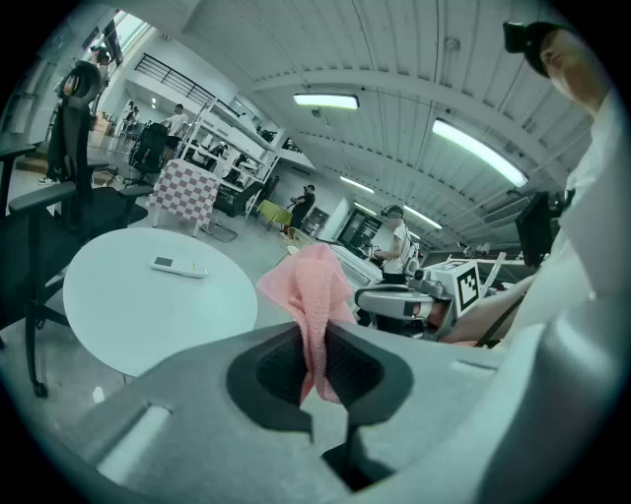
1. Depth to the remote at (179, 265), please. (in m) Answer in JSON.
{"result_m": 0.34}
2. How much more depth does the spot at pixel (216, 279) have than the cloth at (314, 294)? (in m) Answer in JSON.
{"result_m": 0.31}
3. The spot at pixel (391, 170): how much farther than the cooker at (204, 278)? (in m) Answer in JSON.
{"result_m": null}
